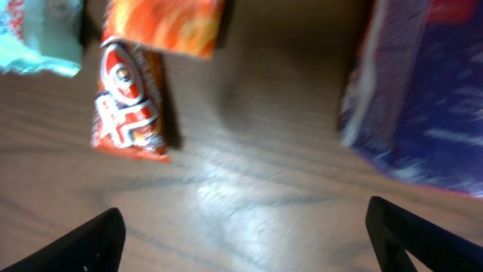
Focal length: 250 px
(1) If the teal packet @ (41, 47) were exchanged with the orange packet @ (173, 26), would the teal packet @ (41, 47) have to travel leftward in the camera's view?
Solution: no
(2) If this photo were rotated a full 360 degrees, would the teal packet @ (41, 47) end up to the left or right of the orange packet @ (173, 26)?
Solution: left
